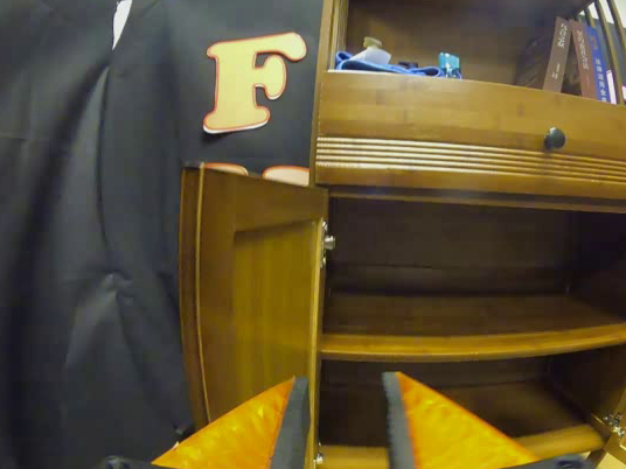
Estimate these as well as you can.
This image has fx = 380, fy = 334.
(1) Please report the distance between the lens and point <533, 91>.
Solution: Around 0.373 m.
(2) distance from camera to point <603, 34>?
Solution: Depth: 0.495 m.
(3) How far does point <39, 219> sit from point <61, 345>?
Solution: 0.367 m or so.
